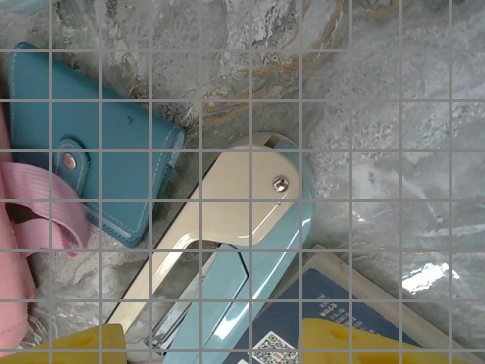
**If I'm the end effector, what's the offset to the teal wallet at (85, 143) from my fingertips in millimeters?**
66 mm to the left, 27 mm up, 110 mm forward

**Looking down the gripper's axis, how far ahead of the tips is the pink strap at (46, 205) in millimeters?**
99 mm

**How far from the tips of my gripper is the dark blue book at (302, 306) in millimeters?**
89 mm

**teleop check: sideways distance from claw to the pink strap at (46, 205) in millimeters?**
89 mm to the left

